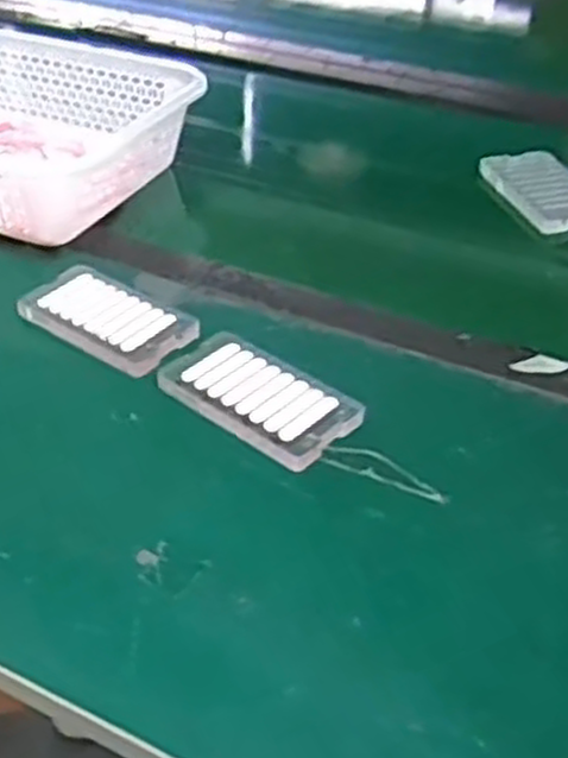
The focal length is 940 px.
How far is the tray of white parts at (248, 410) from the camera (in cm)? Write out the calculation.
Edges: (156, 375), (364, 419)
Physical size ≈ 13.8 cm
Size in pixels = sqrt((364 - 156)^2 + (419 - 375)^2) = 213 px
Depth = focal length * physical size / size in pixels = 940 * 13.8 / 213 = 60.9 cm
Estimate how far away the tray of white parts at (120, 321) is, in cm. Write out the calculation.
Edges: (16, 304), (200, 334)
Physical size ≈ 13.6 cm
Size in pixels = sqrt((200 - 16)^2 + (334 - 304)^2) = 186 px
Depth = focal length * physical size / size in pixels = 940 * 13.6 / 186 = 68.7 cm
